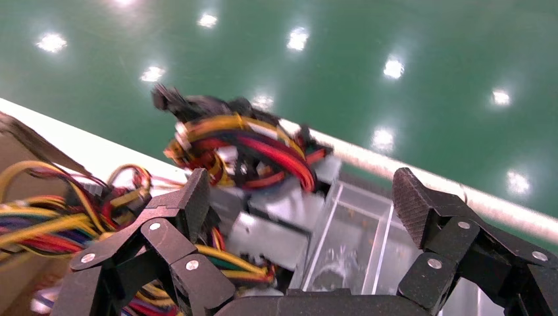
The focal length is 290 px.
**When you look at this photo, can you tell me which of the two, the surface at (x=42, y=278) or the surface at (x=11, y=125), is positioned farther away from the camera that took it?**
surface at (x=42, y=278)

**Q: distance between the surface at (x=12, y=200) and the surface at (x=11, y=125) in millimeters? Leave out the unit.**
68

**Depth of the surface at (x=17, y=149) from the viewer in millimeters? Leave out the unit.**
259

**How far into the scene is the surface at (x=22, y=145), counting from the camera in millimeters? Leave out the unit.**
264

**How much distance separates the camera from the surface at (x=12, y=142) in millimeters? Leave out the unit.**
256

